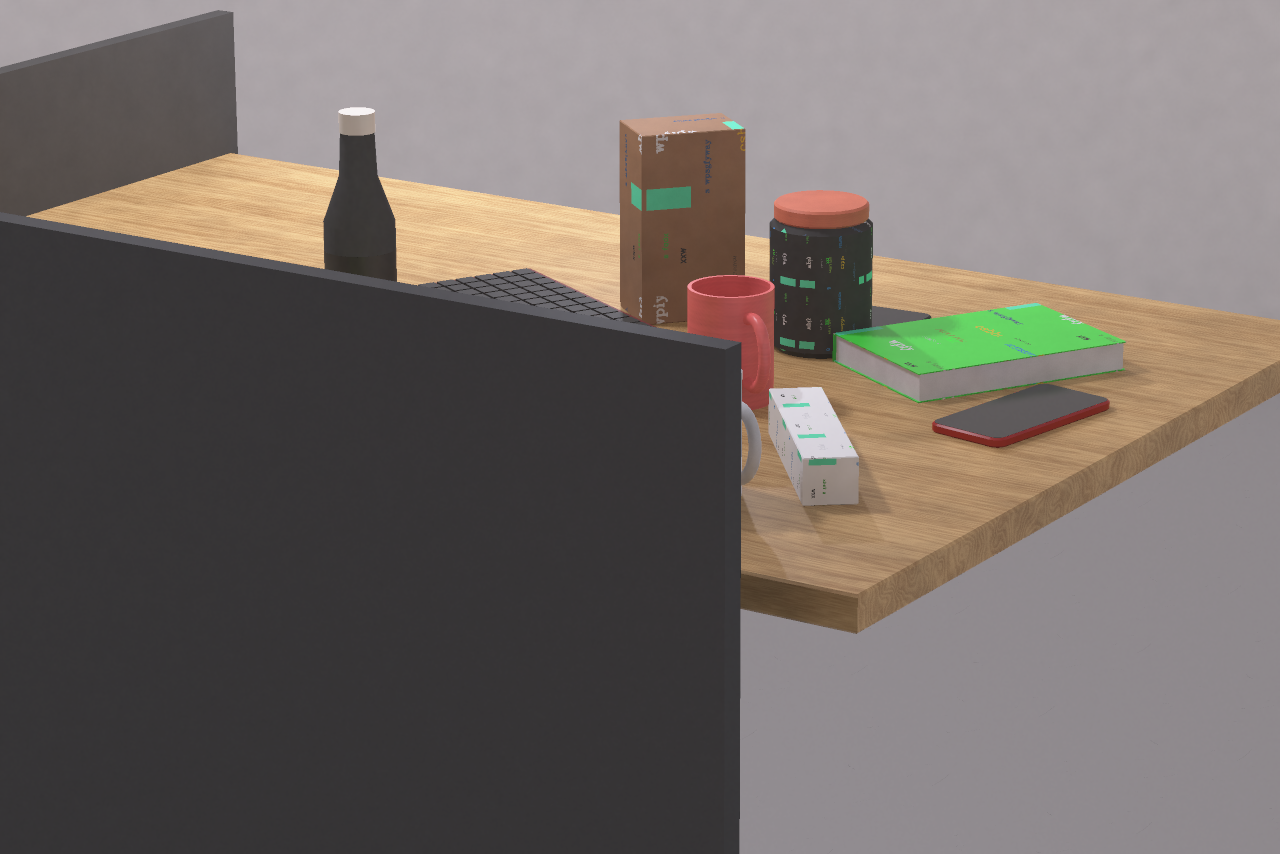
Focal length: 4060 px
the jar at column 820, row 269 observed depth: 343 cm.
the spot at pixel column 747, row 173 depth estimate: 658 cm.
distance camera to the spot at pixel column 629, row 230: 358 cm.
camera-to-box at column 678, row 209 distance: 354 cm.
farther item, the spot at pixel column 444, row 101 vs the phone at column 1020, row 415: The spot at pixel column 444, row 101.
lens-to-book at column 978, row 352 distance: 339 cm.
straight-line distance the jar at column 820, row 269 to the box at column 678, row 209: 17 cm.
